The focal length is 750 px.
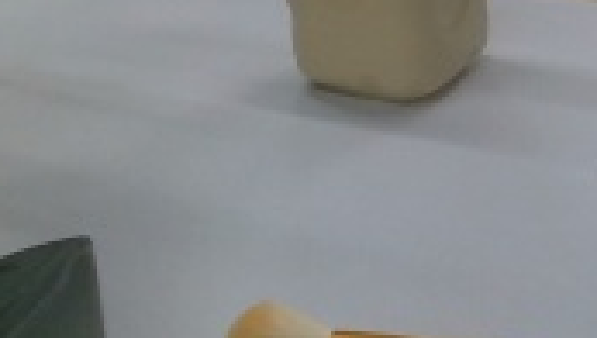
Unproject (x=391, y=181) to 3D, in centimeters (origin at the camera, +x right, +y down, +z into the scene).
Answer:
(3.8, 0.5, 29.6)

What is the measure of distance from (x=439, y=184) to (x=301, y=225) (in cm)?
5.7

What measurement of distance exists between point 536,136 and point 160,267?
0.533 ft

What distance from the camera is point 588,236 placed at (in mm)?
247

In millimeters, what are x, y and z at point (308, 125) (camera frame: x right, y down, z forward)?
(6, -19, 348)

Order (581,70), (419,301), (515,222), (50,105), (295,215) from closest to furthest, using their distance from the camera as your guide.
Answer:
(419,301) < (515,222) < (295,215) < (581,70) < (50,105)

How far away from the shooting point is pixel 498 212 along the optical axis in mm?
268

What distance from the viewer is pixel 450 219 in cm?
26.9

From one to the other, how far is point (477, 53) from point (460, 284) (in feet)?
0.574

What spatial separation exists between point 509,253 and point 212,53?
25.0 centimetres

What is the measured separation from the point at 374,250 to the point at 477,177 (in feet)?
0.197

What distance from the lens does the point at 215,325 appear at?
0.776 feet

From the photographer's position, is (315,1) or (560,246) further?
(315,1)

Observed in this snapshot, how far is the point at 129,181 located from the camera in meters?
0.325

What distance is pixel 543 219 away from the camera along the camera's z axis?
0.853ft

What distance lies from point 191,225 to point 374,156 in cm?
8.2

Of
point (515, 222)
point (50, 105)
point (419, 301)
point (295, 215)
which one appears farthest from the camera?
point (50, 105)

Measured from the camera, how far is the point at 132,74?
431 millimetres

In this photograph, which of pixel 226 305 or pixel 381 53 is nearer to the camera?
pixel 226 305

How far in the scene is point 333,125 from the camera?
0.345 meters

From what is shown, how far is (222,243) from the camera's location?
0.906 ft

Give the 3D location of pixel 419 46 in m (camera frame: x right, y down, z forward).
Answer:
(0.055, -0.055, 0.336)

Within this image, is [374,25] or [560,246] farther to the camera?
[374,25]
